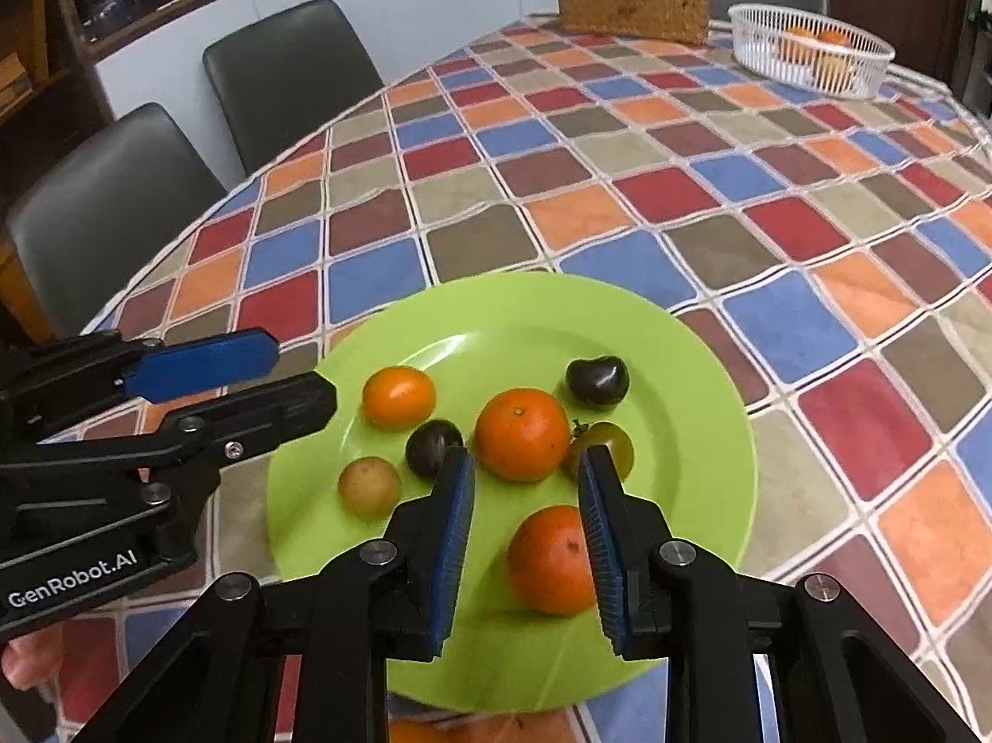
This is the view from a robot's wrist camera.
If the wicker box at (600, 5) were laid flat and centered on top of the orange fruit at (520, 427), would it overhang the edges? yes
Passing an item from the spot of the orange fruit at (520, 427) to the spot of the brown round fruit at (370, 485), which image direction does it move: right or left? left
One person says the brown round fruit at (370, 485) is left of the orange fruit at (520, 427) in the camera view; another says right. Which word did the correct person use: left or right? left
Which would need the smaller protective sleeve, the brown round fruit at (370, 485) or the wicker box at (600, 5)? the brown round fruit
